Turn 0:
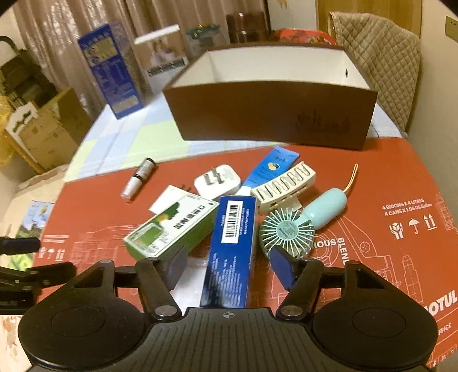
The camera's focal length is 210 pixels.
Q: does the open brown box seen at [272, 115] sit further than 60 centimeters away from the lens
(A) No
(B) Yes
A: (A) No
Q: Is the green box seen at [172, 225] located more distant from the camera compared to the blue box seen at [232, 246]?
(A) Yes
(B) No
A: (A) Yes
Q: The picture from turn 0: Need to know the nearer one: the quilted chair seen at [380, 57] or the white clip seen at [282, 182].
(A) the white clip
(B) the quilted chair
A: (A) the white clip
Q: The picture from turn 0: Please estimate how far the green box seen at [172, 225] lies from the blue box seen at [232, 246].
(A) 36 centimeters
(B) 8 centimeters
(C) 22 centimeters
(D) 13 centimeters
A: (B) 8 centimeters
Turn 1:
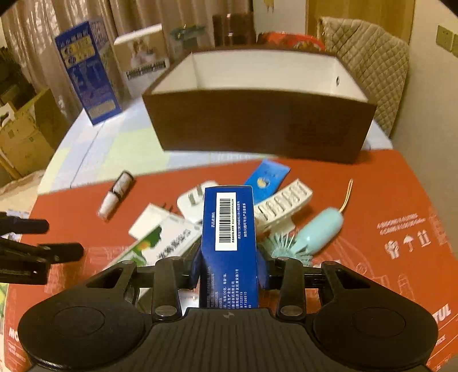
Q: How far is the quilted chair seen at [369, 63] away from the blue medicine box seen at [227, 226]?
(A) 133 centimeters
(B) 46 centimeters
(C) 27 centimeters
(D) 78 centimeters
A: (D) 78 centimeters
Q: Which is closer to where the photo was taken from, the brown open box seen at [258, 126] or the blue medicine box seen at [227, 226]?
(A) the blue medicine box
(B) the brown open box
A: (A) the blue medicine box
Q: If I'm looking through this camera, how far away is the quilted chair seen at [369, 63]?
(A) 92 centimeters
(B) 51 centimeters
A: (B) 51 centimeters
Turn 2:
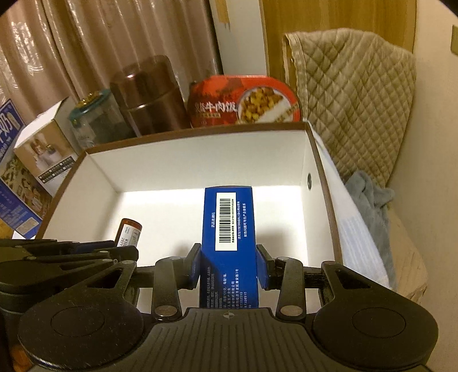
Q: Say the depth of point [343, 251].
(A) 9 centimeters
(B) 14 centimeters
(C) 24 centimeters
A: (C) 24 centimeters
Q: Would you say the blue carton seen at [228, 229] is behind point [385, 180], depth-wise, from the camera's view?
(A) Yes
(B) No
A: (B) No
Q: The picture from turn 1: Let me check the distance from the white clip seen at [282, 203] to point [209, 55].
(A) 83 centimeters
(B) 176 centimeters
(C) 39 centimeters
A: (C) 39 centimeters
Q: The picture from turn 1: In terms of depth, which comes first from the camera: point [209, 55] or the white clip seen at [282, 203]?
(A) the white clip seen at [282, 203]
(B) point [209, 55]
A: (A) the white clip seen at [282, 203]
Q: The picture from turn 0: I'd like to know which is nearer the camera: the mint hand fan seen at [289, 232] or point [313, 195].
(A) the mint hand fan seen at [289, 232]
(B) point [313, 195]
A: (A) the mint hand fan seen at [289, 232]
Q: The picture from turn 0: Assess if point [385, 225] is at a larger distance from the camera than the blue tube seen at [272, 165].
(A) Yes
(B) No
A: (B) No
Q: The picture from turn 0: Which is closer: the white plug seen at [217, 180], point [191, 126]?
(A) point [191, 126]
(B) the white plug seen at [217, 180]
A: (B) the white plug seen at [217, 180]
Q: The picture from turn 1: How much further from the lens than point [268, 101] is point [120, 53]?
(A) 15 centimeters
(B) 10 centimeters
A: (A) 15 centimeters
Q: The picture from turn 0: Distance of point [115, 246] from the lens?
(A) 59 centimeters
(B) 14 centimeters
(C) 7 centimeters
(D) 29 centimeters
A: (D) 29 centimeters
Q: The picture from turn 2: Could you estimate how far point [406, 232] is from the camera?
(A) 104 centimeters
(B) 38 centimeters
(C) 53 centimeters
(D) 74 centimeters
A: (C) 53 centimeters
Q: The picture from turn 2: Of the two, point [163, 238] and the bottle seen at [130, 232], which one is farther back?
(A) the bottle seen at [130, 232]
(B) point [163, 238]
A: (B) point [163, 238]
